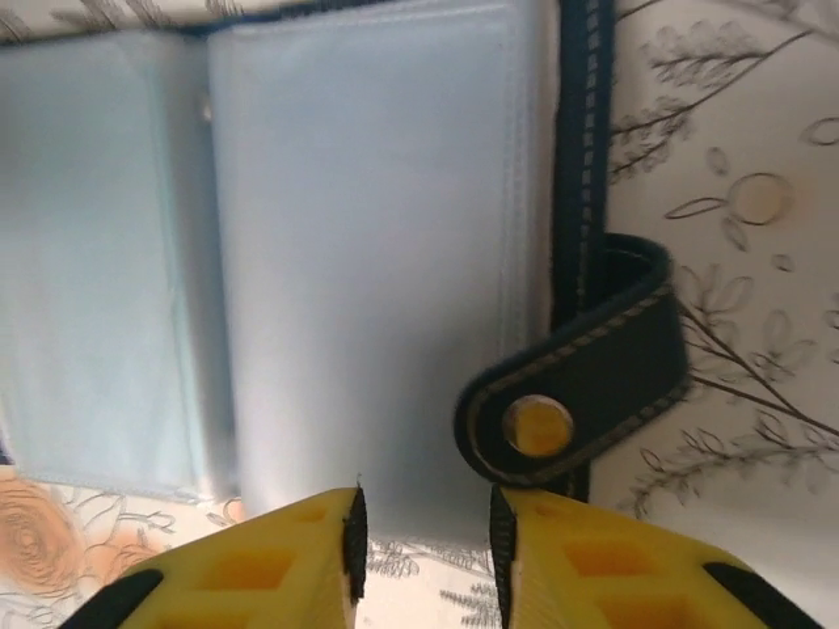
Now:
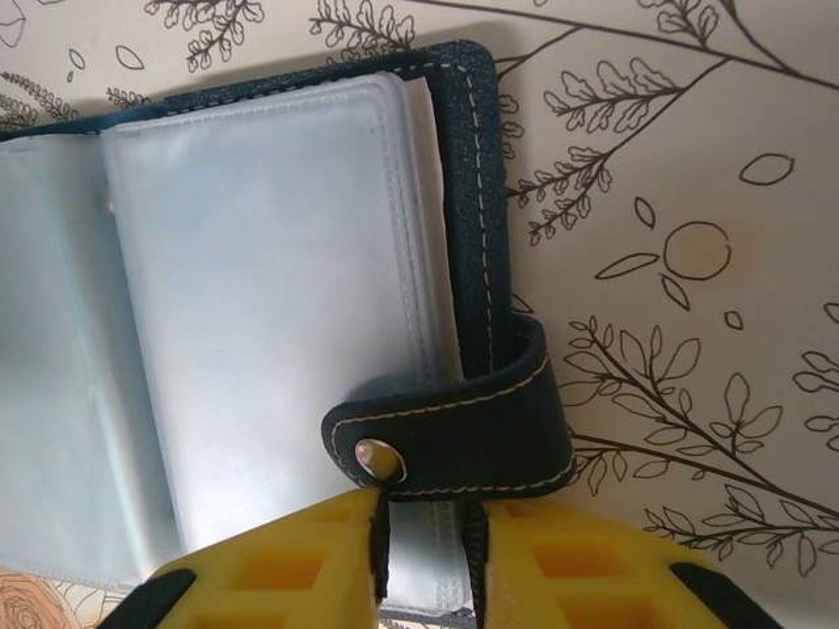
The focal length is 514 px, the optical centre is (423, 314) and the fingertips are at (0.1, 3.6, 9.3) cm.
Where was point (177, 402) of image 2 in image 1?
[250, 309]
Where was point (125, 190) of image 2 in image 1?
[230, 95]
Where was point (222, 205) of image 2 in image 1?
[330, 114]
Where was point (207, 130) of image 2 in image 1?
[329, 37]
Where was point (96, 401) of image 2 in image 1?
[176, 304]
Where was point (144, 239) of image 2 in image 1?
[240, 143]
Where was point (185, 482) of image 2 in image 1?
[247, 399]
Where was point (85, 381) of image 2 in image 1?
[168, 283]
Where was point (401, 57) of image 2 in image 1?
out of view
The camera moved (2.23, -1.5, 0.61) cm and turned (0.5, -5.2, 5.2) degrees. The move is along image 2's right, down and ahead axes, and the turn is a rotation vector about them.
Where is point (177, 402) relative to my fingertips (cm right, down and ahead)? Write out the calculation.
Same point in image 1: (250, 309)
Lens distortion: small
With the camera's turn undone = (250, 309) rotated by (-0.5, 5.2, -5.2) degrees = (301, 327)
Parallax in x = 301 - 177 = 124 px
Pixels from centre = 301 - 423 = -122 px
Depth = (focal length * move right - pixels from centre * move ahead) / parallax = (514 * 2.23 - (-122) * 0.61) / 124 = (1146.22 - (-74.42)) / 124 = 1220.64 / 124 = 9.8 cm
Right of the camera = (x - centre x) * depth / focal length = (177 - 423) * 9.8 / 514 = -4.7 cm
Down from the camera = (y - centre y) * depth / focal length = (402 - 314) * 9.8 / 514 = 1.7 cm
From the fingertips = (right, down, depth) - fingertips = (-4.7, 1.7, 9.8) - (0.1, 3.6, 9.3) = (-4.8, -1.9, 0.5) cm
If I closed now, would that point be between the fingertips? maybe
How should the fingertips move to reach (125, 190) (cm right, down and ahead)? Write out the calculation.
Same point in image 1: (230, 95)
Lens distortion: small
With the camera's turn undone = (230, 95) rotated by (-0.5, 5.2, -5.2) degrees = (264, 123)
Parallax in x = 264 - 125 = 139 px
Pixels from centre = 264 - 423 = -159 px
Depth = (focal length * move right - pixels from centre * move ahead) / parallax = (514 * 2.23 - (-159) * 0.61) / 139 = (1146.22 - (-96.99)) / 139 = 1243.21 / 139 = 8.9 cm
Right of the camera = (x - centre x) * depth / focal length = (125 - 423) * 8.9 / 514 = -5.2 cm
Down from the camera = (y - centre y) * depth / focal length = (190 - 314) * 8.9 / 514 = -2.1 cm
From the fingertips = (right, down, depth) - fingertips = (-5.2, -2.1, 8.9) - (0.1, 3.6, 9.3) = (-5.3, -5.7, -0.4) cm
If I closed now, would that point be between the fingertips? no
